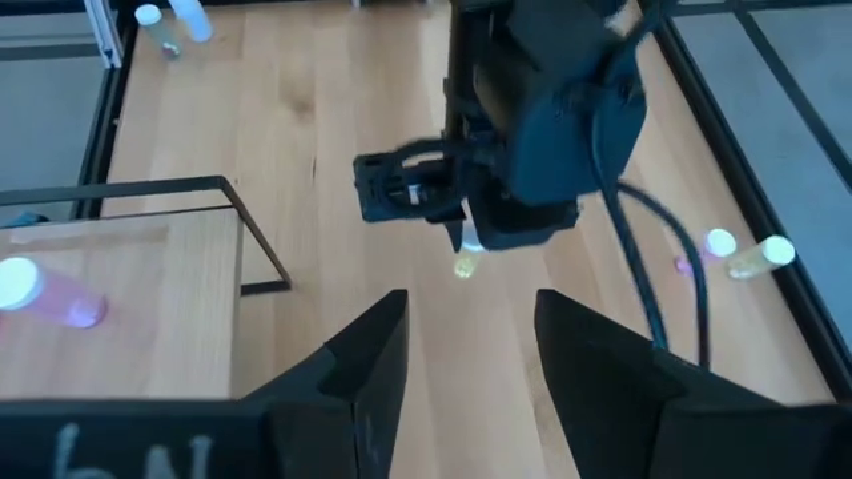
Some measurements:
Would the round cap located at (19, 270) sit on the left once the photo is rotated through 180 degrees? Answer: no
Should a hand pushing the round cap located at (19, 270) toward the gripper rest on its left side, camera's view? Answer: yes
